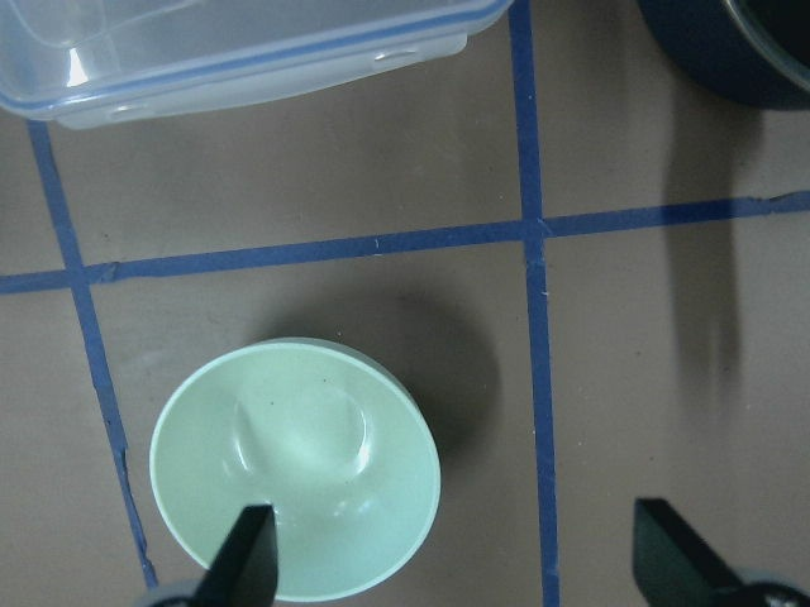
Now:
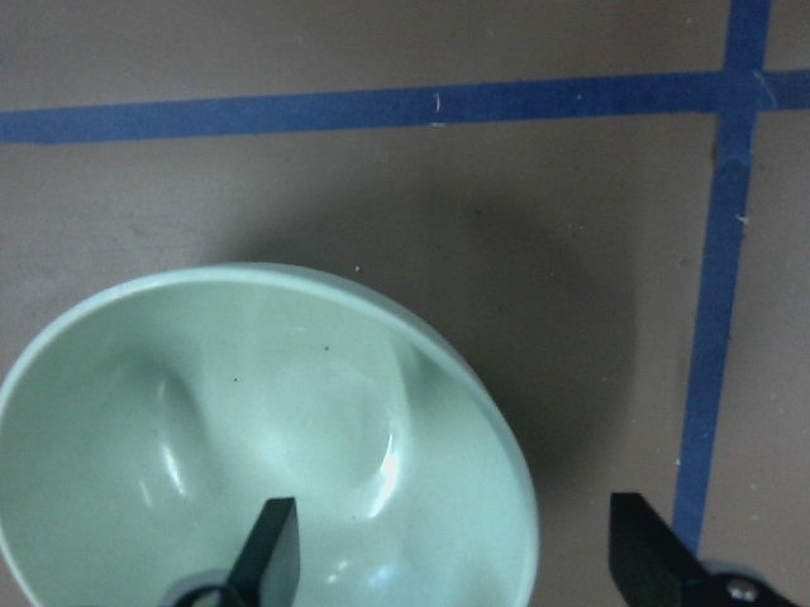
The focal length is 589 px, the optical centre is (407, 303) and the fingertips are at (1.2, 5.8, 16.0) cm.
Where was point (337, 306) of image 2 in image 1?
[330, 357]
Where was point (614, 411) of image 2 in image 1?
[493, 405]
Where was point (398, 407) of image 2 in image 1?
[368, 412]
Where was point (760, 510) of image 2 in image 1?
[586, 458]
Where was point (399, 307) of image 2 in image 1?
[364, 355]
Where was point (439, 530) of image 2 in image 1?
[394, 479]
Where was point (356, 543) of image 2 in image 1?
[348, 493]
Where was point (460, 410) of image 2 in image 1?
[400, 409]
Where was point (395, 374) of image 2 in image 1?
[365, 393]
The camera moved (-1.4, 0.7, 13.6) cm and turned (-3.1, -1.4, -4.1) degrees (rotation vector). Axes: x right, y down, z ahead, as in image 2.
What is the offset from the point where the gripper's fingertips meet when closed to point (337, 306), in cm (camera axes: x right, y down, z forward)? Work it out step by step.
Match in image 1: (330, 357)
Lens distortion: small, but the parallax is too slight for a reliable depth
Estimated depth ≈ 17.2 cm
Right of the camera = (x − centre x) × depth / focal length = (337 − 407) × 17.2 / 589 = -2.0 cm
Down from the camera = (y − centre y) × depth / focal length = (306 − 303) × 17.2 / 589 = 0.1 cm
From the fingertips = (right, down, depth) − fingertips = (-2.0, 0.1, 17.2) − (1.2, 5.8, 16.0) = (-3.2, -5.7, 1.2) cm
Is that point where the fingertips would close? no
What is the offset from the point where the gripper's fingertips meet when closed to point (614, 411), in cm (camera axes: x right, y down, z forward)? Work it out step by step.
Match in image 1: (493, 405)
Lens distortion: small
Without the rotation = (493, 405) rotated by (3.1, 1.4, 4.1) degrees = (501, 379)
Disparity in x = 501 − 614 = -113 px
Pixels from centre = 501 − 407 = 94 px
Depth = (focal length × move right − pixels from centre × move ahead) / disparity = (589 × (-1.4) − 94 × 13.6) / (-113) = (-824.6 − 1278.4) / (-113) = -2103 / (-113) = 18.6 cm
Right of the camera = (x − centre x) × depth / focal length = (614 − 407) × 18.6 / 589 = 6.5 cm
Down from the camera = (y − centre y) × depth / focal length = (411 − 303) × 18.6 / 589 = 3.4 cm
From the fingertips = (right, down, depth) − fingertips = (6.5, 3.4, 18.6) − (1.2, 5.8, 16.0) = (5.3, -2.4, 2.6) cm
Is that point where the fingertips would close? no
